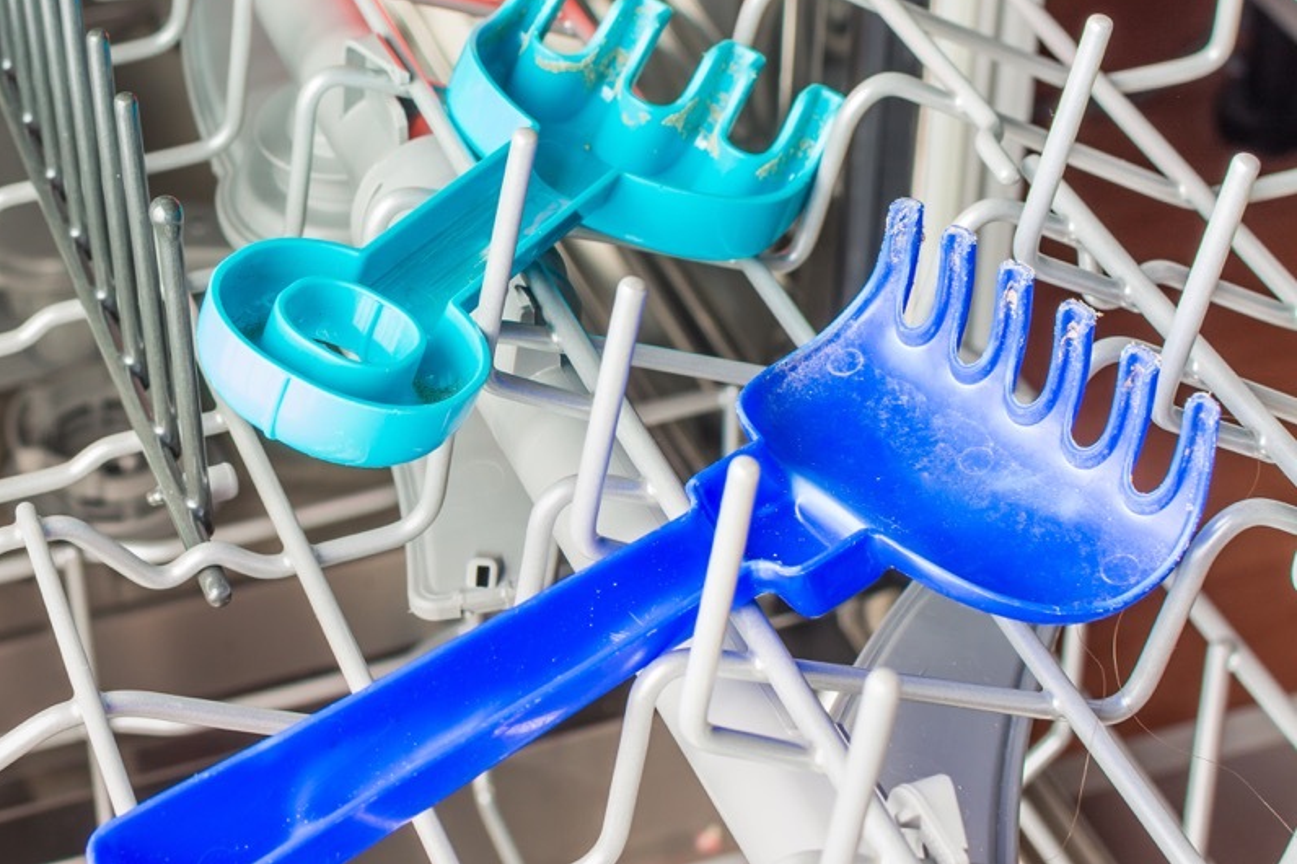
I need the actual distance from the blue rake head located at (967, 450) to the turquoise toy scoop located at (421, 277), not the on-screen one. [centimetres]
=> My estimate is 11.0 cm.
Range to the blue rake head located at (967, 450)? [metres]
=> Roughly 0.591 m.
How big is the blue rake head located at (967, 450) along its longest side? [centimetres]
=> Around 8.7 cm, longest side.
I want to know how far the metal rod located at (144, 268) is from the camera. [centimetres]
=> The metal rod located at (144, 268) sits about 64.4 cm away.
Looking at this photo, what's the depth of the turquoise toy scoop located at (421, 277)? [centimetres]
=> Around 62.1 cm.
